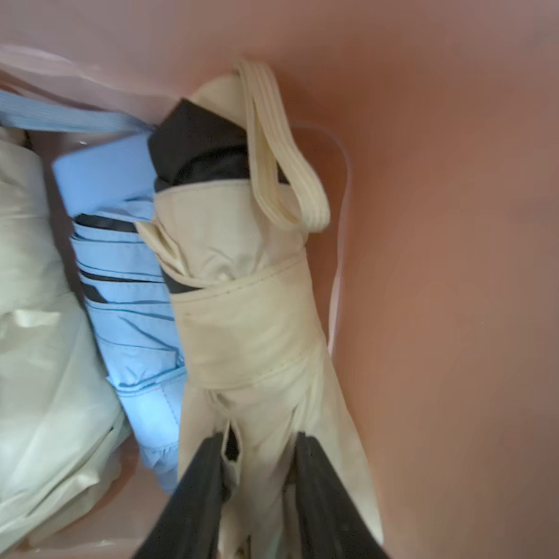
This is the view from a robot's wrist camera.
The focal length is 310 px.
> If the light blue umbrella @ [132, 314] and the beige folded umbrella @ [246, 314] were both pushed leftward across the camera's view, which of the beige folded umbrella @ [246, 314] or the light blue umbrella @ [132, 314] would be in the lead?
The light blue umbrella
> Loading items starting from the right side of the image, is the beige folded umbrella @ [246, 314] loaded after or before the light blue umbrella @ [132, 314]?
Before
